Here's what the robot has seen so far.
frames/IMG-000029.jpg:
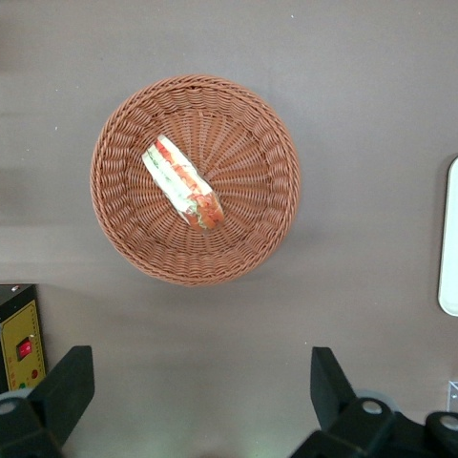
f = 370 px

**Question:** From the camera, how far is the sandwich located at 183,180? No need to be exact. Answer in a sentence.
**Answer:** It's roughly 466 mm from the lens.

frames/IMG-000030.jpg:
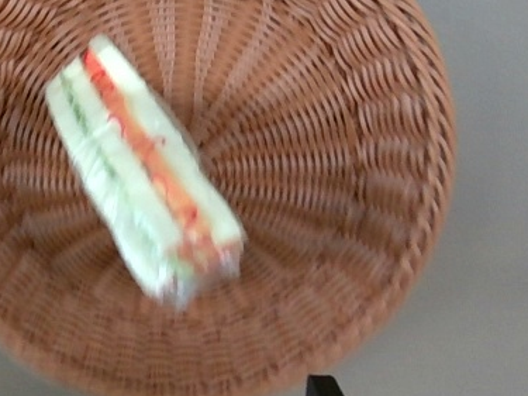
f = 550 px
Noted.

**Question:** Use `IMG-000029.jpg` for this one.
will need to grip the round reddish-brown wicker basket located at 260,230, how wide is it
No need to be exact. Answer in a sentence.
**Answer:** I'd put it at 291 mm.

